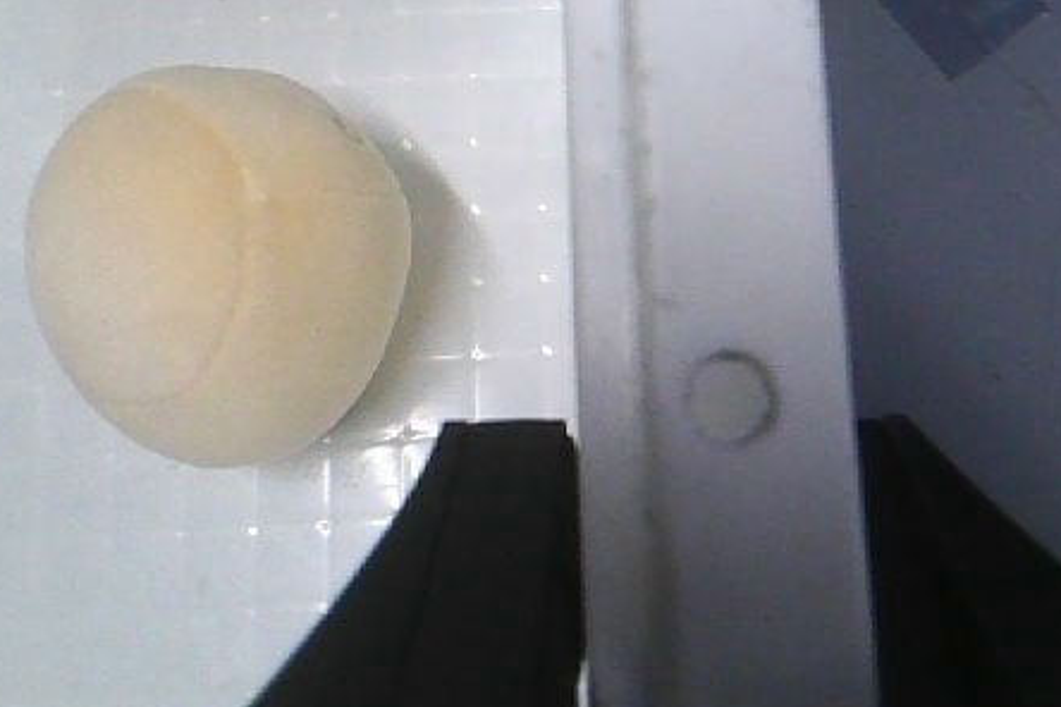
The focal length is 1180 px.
The true width of the yellow-orange ball is 8.4 centimetres.
